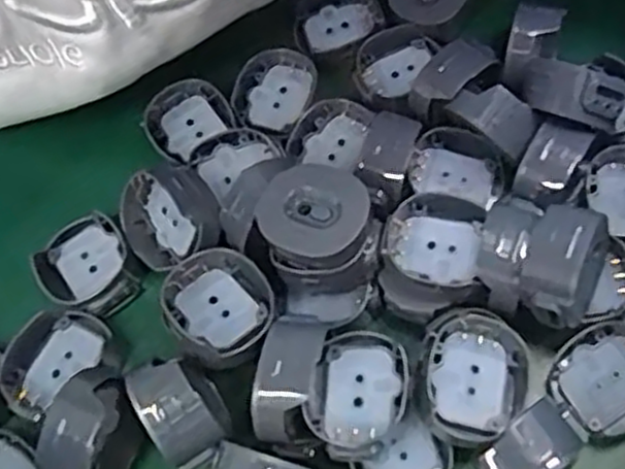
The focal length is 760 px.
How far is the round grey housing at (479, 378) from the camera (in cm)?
18.6
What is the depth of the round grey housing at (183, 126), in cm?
23.3
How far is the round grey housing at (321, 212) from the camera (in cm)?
19.8
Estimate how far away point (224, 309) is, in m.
0.191
